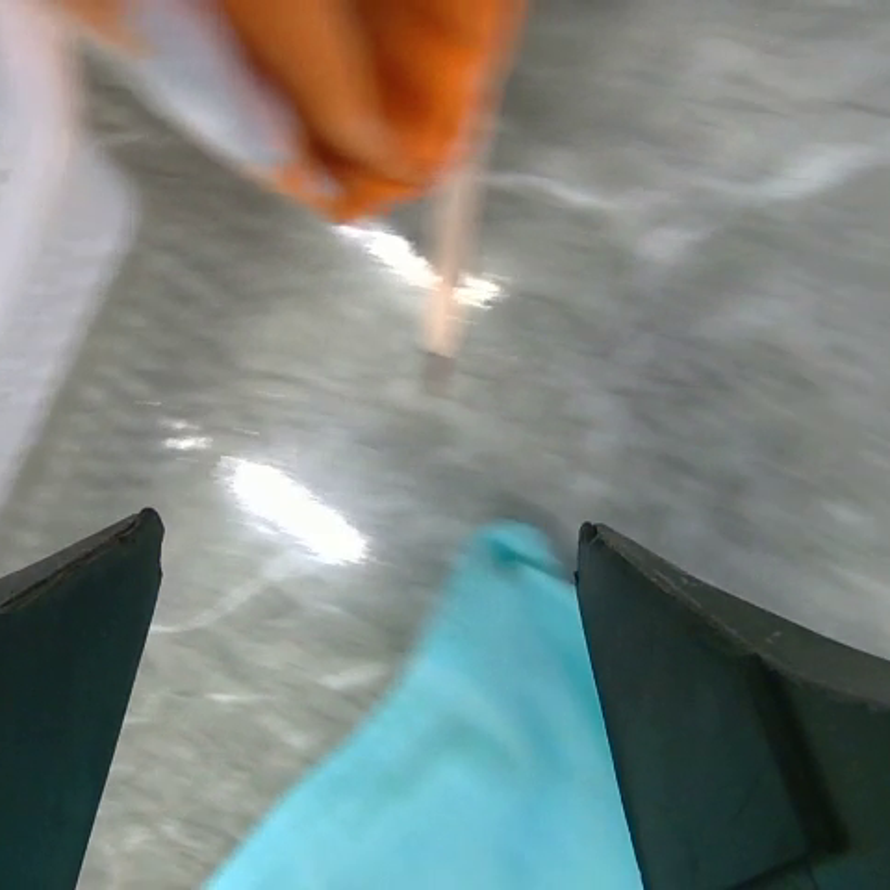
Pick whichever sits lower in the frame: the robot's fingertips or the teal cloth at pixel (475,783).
the teal cloth at pixel (475,783)
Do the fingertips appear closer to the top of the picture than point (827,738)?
yes
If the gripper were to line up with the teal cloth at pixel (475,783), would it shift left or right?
right
